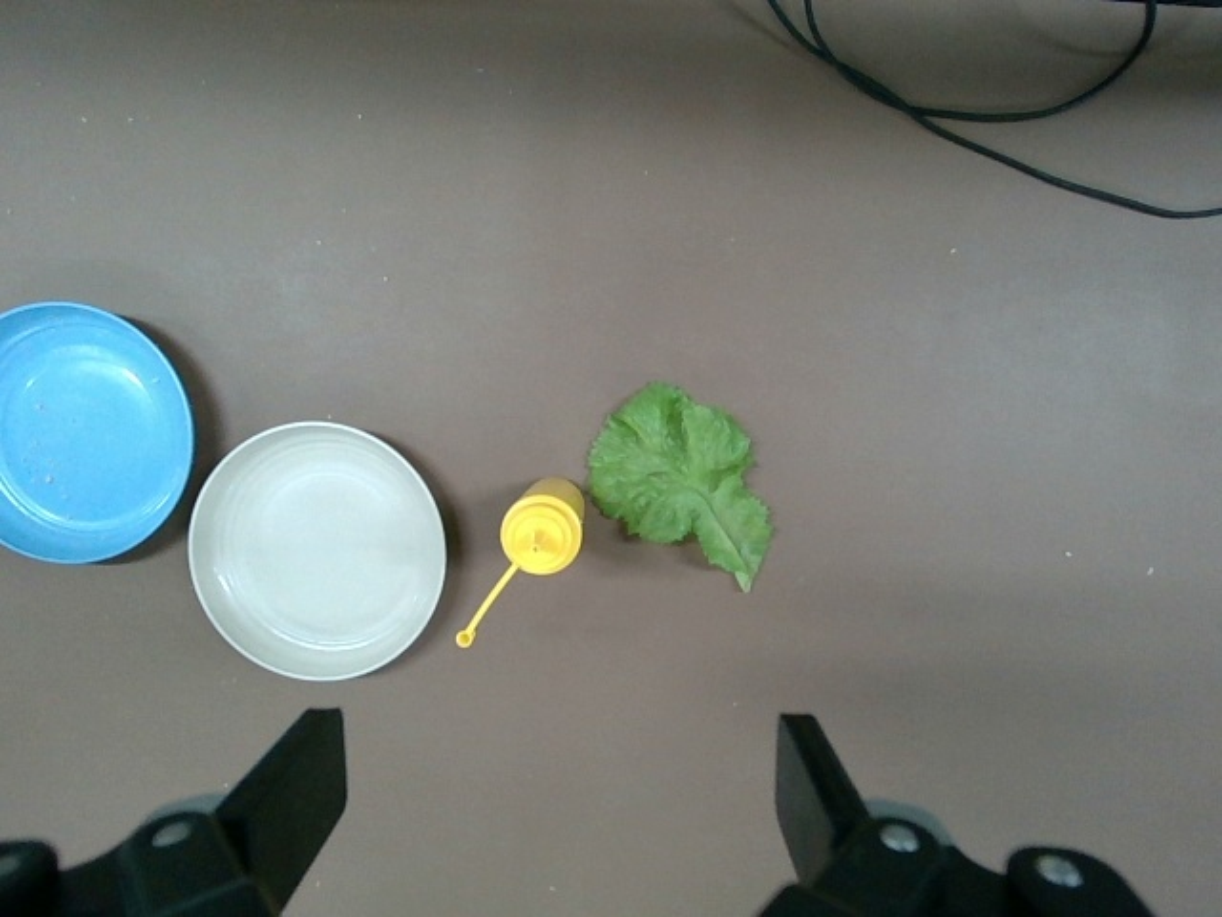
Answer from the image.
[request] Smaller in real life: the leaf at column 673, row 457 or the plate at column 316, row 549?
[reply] leaf
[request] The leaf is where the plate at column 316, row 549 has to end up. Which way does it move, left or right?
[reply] right
